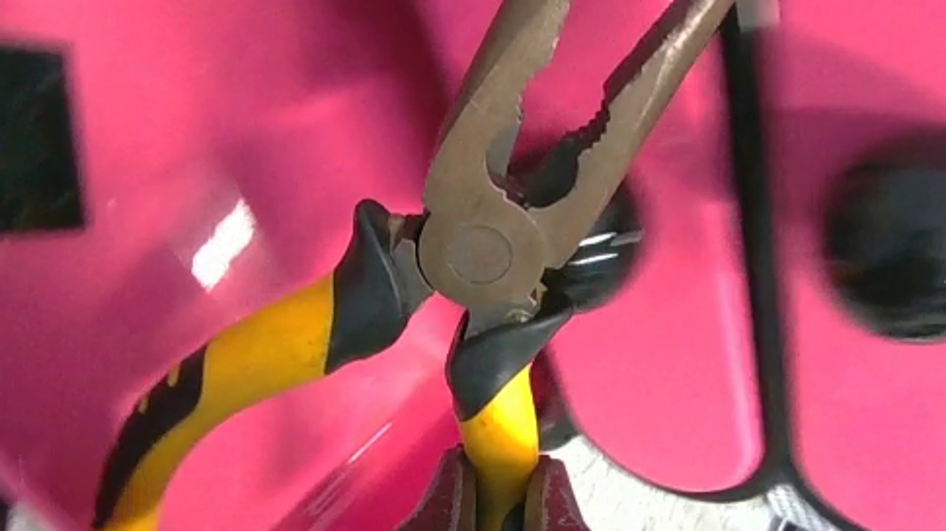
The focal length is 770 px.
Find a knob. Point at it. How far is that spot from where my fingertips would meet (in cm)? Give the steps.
Where the fingertips would meet: pixel (514, 472), depth ≈ 14.9 cm
Knob: pixel (929, 241), depth ≈ 9.9 cm
Ahead = object depth − fingertip depth = 9.9 − 14.9 = -5.0 cm
Right of the fingertips ≈ 5.6 cm
Down from the fingertips ≈ -3.6 cm
Distance = √(ahead² + right² + down²) = √((-5.0)² + 5.6² + (-3.6)²) = 8.3 cm
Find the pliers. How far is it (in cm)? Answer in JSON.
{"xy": [480, 258], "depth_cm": 10.8}
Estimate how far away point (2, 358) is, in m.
0.142
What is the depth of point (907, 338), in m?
0.109
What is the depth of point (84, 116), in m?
0.145
